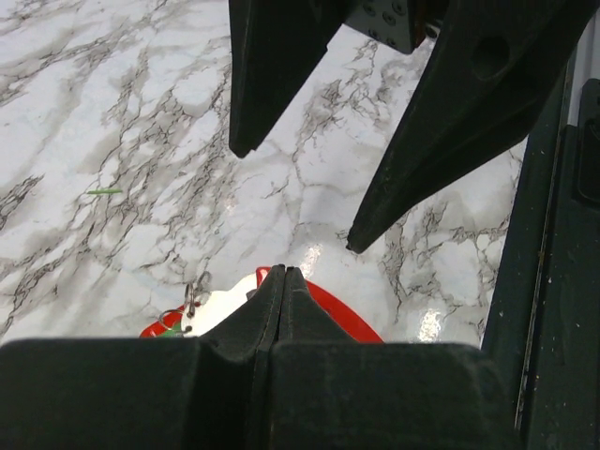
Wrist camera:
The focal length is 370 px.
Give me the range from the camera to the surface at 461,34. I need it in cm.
8.6 cm.
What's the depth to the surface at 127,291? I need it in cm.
I'd say 26.3 cm.
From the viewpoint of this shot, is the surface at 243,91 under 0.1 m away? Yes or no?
No
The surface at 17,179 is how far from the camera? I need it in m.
Roughly 0.309 m.
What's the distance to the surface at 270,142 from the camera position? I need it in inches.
About 13.8 in from the camera.
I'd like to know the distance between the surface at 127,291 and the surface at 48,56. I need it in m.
Roughly 0.313 m.
